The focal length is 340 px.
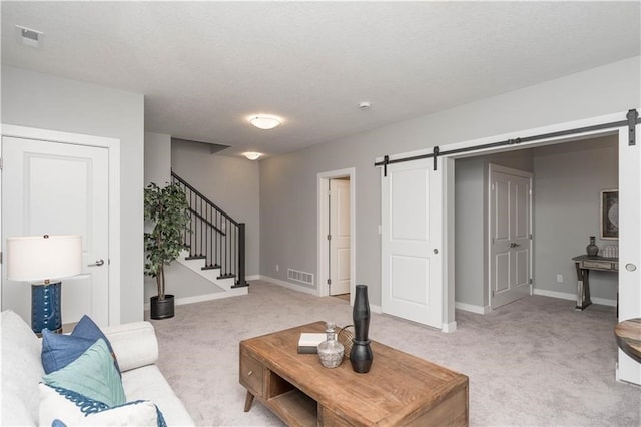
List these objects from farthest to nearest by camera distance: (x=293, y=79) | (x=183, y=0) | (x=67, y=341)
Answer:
(x=293, y=79)
(x=183, y=0)
(x=67, y=341)

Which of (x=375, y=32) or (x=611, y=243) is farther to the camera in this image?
(x=611, y=243)

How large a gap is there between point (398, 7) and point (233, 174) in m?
5.56

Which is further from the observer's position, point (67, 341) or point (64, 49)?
point (64, 49)

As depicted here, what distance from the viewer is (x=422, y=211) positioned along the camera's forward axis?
424 cm

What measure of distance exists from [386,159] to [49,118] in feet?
11.9

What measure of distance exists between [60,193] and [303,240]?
3804 mm

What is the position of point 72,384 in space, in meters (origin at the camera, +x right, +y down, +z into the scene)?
(-0.85, 0.59, 1.19)

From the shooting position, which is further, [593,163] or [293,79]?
[593,163]

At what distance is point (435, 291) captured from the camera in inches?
161

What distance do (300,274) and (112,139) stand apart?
3.85 meters

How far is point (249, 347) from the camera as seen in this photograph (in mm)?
2273

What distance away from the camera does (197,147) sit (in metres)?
6.68

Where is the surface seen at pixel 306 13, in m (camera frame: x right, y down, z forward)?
(-0.08, -1.22, 2.11)

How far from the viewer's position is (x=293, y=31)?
231 cm

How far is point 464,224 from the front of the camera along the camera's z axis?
512 cm

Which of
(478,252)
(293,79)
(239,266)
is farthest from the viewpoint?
(239,266)

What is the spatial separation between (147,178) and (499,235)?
5248 millimetres

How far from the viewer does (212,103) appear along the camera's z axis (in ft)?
12.4

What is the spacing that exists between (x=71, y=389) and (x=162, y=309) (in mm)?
3634

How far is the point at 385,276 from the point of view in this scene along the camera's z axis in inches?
184

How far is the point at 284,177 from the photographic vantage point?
6750 millimetres

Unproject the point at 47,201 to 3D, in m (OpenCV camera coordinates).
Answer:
(-2.43, -0.10, 3.08)
